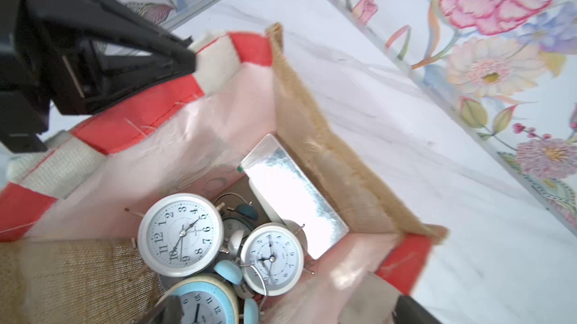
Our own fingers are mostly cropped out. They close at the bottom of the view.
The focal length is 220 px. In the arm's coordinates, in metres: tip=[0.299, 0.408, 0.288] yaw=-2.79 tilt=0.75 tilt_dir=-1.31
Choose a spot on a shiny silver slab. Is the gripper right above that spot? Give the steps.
Shiny silver slab: at (293, 201)
Where the gripper would land: (275, 275)
Offset right in the picture ≈ 0.022 m
Offset up in the picture ≈ 0.087 m
Picture right, in the arm's axes = (cos(yaw), sin(yaw)) = (cos(-2.79), sin(-2.79)) = (-0.939, -0.344)
Picture up, in the arm's axes = (-sin(yaw), cos(yaw)) = (0.344, -0.939)
Move = offset right · picture right + offset up · picture up = 0.022 · (-0.939, -0.344) + 0.087 · (0.344, -0.939) = (0.009, -0.089) m
New position = tip + move = (0.299, 0.408) + (0.009, -0.089) = (0.308, 0.319) m
Length of the move = √(0.009² + (-0.089)²) = 0.089 m
Lined up (within 0.02 m)? 0.089 ≥ 0.02, so no
